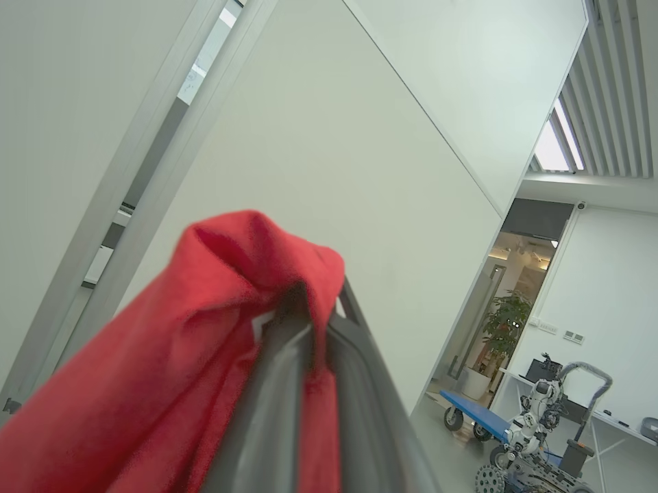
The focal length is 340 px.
Query: How far into the scene is the pale wall located at (348, 137), counting from the camera in cm?
Result: Roughly 55.9 centimeters.
Query: Is the doorway located at (485, 322) at a shallower depth than the surface at (626, 453)?
Result: No
Query: Measure the straight-line distance from the doorway located at (485, 322) to the pale wall located at (348, 137). (in cm)
Result: Best guess: 290.3 centimeters.
Query: Depth to the surface at (480, 313), please. (in cm)
Result: It's about 309.4 centimeters away.
Query: How far back from the lens is the surface at (477, 198) in cm?
Result: That's 83.9 centimeters.
